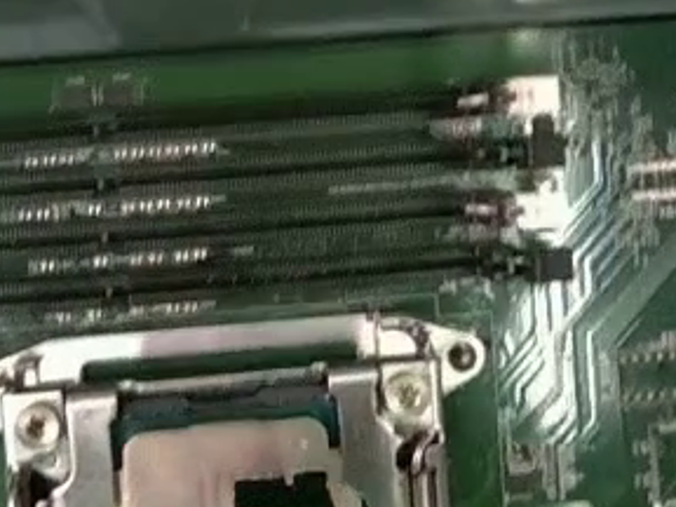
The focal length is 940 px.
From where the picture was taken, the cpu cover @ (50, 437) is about 173 mm away.
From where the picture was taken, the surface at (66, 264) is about 175 mm away.
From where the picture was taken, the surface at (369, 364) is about 181 mm away.
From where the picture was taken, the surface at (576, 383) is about 194 mm away.
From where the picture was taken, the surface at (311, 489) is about 161 mm away.
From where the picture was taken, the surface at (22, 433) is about 172 mm away.
